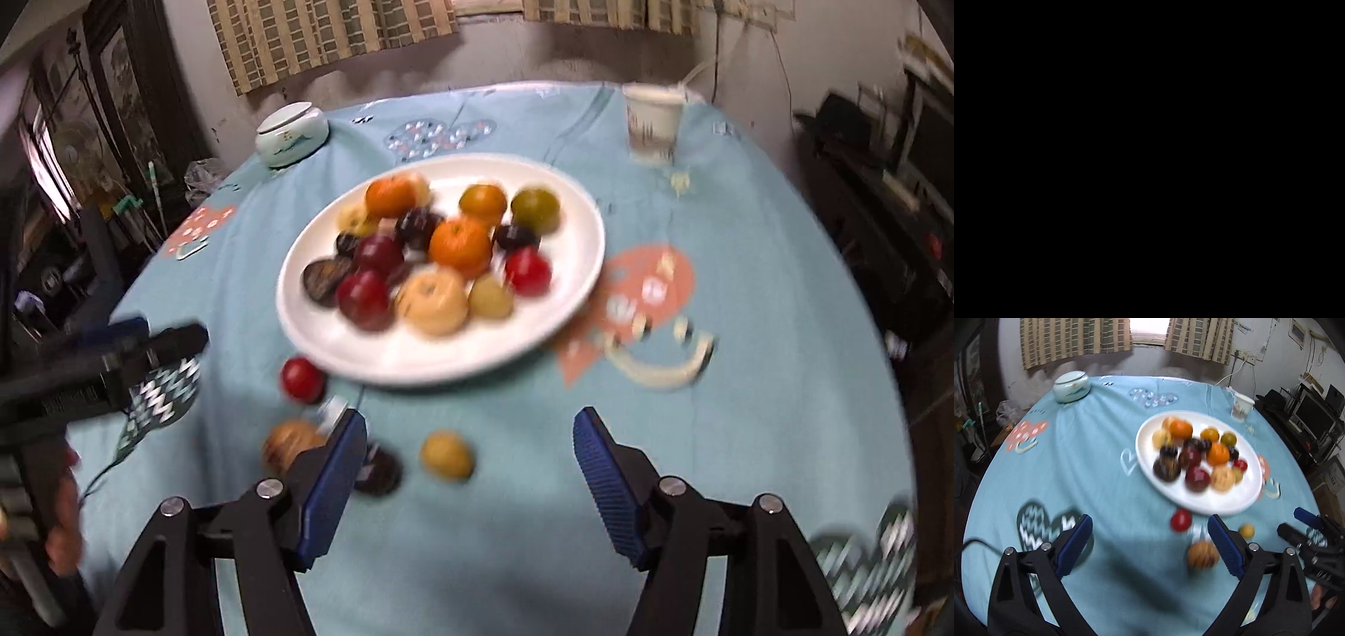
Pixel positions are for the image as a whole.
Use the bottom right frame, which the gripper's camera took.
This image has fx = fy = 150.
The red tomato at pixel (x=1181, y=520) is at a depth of 7 inches.
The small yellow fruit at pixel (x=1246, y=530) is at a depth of 7 inches.
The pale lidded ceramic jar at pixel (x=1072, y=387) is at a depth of 15 inches.
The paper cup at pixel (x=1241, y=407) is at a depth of 15 inches.
